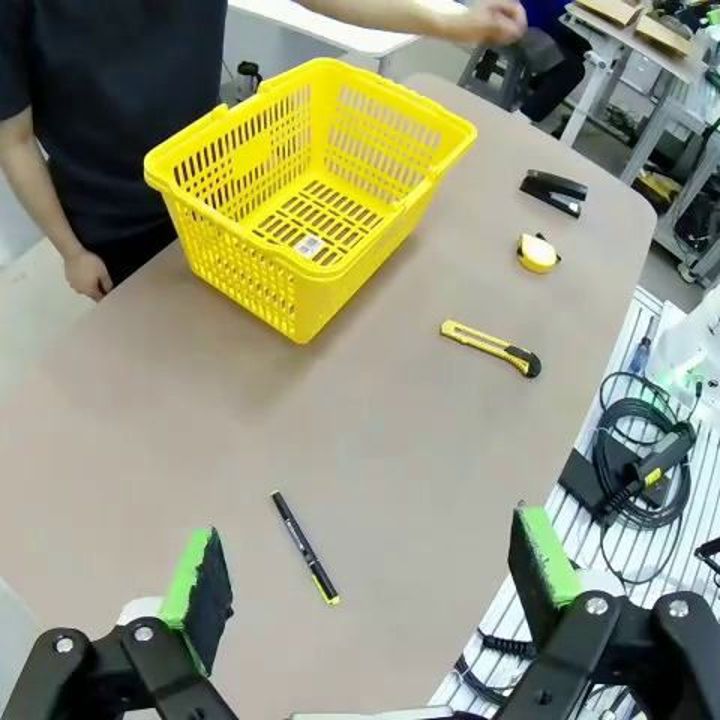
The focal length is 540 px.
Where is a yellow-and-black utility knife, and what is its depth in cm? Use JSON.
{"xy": [521, 359], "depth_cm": 69.0}
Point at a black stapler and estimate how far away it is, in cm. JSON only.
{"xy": [557, 191], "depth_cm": 85.6}
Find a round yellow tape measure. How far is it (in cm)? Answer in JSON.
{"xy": [537, 255], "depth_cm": 78.4}
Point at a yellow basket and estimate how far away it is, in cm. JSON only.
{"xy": [294, 188], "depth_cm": 79.2}
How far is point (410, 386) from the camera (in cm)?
66.0
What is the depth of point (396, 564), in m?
0.55
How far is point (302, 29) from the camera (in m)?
1.14
